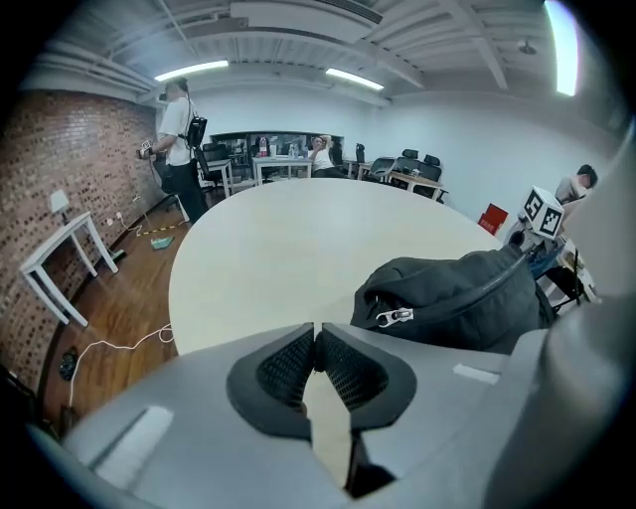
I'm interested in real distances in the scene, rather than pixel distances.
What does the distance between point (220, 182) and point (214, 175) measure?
0.992 feet

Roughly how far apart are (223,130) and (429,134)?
4.58 m

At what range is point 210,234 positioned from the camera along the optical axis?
256 mm

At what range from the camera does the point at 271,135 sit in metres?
3.12

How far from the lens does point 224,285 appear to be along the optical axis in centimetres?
17.1

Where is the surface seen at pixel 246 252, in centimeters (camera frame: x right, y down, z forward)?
(-11.2, 0.1, 22.5)

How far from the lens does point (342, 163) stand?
362.6 centimetres

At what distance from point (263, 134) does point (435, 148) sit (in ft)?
12.77

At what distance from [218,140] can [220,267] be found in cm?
432.3

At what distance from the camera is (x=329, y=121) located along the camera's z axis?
327.2 centimetres

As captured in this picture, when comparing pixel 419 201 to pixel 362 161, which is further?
pixel 362 161

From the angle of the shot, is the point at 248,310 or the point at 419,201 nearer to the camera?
the point at 248,310

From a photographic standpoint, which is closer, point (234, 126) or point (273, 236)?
point (273, 236)

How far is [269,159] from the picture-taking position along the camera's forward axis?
181.7 cm

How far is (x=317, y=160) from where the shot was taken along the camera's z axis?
7.723ft

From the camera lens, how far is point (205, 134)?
247.6cm

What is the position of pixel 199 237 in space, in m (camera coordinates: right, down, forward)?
(-0.229, -0.027, 0.245)
